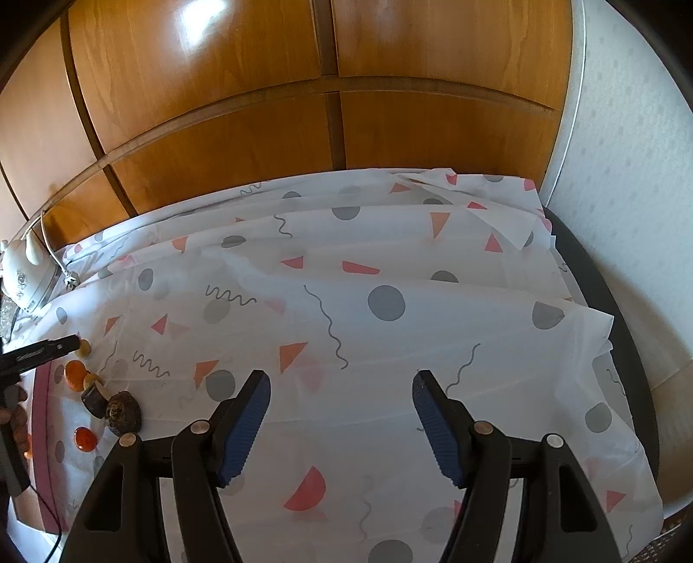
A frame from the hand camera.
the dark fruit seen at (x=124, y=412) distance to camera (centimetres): 17
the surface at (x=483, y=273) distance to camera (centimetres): 25
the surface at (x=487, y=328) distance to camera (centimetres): 19
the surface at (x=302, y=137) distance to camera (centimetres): 31
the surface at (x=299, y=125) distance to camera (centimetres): 30
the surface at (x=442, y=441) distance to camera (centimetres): 7
